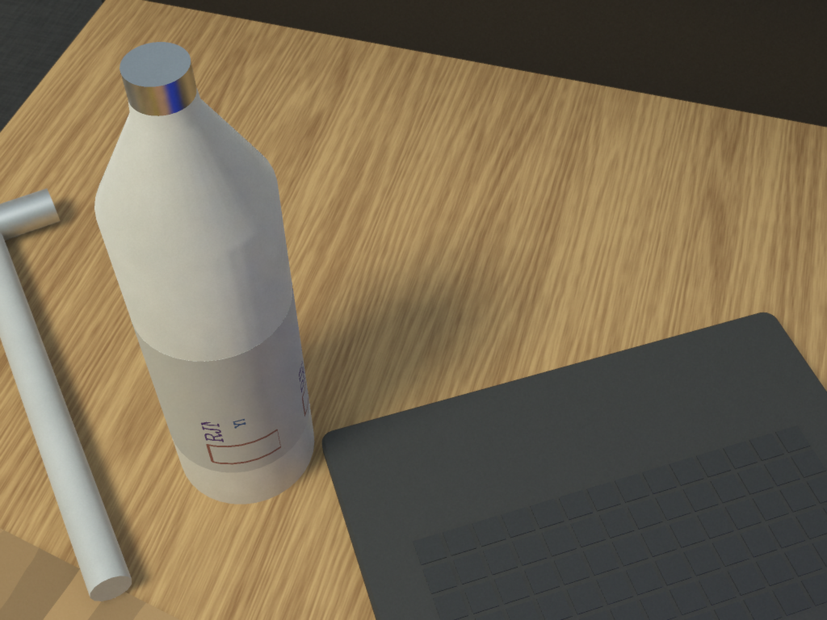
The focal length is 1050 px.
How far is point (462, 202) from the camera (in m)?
0.83
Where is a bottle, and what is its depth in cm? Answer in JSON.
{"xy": [207, 282], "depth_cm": 49.7}
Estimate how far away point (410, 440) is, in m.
0.68
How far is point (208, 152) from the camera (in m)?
0.47
